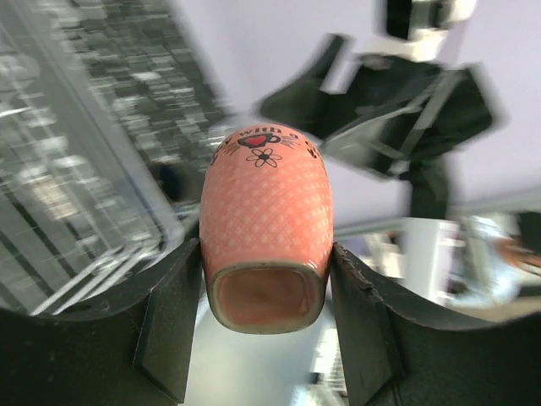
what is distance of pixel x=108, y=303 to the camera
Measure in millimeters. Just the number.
76
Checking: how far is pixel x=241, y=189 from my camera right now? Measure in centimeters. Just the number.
13.1
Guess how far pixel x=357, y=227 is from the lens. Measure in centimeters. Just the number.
88.2
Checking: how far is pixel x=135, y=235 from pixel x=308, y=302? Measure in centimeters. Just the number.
41.3
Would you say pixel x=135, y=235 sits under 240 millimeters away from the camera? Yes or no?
No.
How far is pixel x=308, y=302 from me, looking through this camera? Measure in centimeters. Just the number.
12.4
